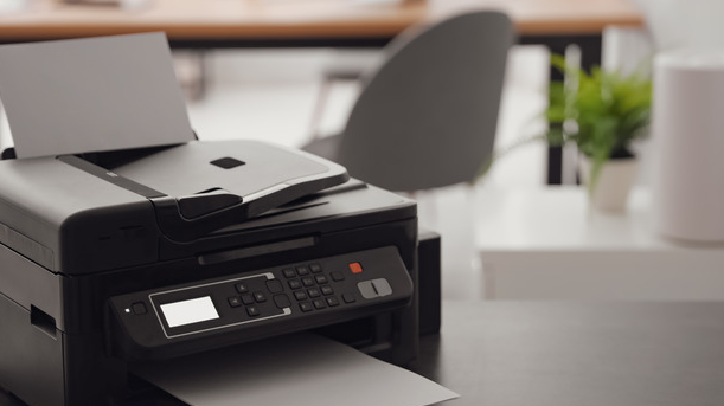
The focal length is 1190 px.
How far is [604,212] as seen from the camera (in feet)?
8.19

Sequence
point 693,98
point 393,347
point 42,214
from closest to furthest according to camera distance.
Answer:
point 42,214, point 393,347, point 693,98

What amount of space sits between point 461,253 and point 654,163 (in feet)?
4.96

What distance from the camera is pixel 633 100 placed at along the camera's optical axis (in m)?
2.43

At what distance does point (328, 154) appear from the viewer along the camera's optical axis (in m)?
2.89

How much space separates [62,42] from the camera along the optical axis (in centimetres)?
113

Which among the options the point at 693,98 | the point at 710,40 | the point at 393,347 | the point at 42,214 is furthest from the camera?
the point at 710,40

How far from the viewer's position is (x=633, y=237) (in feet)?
7.59

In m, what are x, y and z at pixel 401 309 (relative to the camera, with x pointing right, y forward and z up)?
(0.04, 1.11, -0.10)

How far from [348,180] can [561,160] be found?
2392 millimetres

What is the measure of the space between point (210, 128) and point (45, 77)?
15.2 ft

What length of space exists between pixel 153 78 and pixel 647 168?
2.58 m

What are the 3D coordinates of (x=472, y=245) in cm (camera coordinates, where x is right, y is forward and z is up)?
(36, 387, -14)

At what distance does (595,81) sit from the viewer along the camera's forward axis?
2.48 m

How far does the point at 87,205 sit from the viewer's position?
3.16 ft

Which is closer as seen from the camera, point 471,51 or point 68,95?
point 68,95

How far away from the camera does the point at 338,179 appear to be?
1.10 m

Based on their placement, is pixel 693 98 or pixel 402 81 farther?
pixel 402 81

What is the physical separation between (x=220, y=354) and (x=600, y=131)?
148 centimetres

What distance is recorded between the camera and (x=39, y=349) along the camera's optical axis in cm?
101

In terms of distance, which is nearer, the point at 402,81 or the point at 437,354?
the point at 437,354

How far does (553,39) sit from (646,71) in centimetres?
40

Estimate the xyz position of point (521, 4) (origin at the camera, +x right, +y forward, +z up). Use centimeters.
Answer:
(47, 345, 58)
